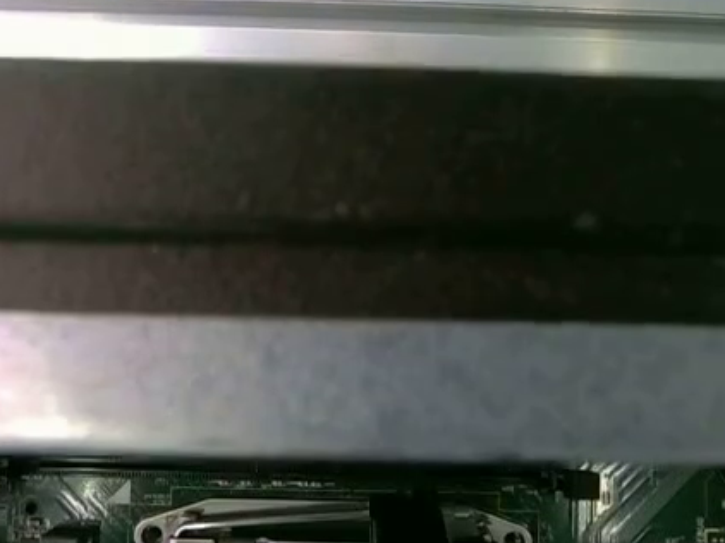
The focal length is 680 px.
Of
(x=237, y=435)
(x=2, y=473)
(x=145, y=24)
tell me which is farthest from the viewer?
(x=145, y=24)

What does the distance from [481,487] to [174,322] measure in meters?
0.162

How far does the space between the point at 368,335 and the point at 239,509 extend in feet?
0.523

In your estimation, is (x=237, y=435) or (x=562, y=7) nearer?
(x=237, y=435)

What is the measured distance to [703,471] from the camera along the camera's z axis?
0.181 m

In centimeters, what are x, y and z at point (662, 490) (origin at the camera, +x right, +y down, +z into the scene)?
(7.9, 5.8, 18.0)

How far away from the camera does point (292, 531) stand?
0.576ft

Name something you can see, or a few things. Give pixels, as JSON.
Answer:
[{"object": "case wall", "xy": [370, 181]}]

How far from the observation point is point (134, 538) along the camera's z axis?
177mm

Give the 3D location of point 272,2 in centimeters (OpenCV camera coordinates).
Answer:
(-2.8, -8.5, 21.2)

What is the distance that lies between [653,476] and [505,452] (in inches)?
6.74

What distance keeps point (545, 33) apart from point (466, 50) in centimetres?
2.6

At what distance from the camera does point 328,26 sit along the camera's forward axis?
0.701 ft

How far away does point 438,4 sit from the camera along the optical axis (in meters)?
0.213

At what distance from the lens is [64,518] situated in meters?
0.177

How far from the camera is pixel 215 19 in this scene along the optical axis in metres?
0.213

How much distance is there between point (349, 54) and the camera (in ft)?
0.705

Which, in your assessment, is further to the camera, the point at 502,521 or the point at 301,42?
the point at 301,42
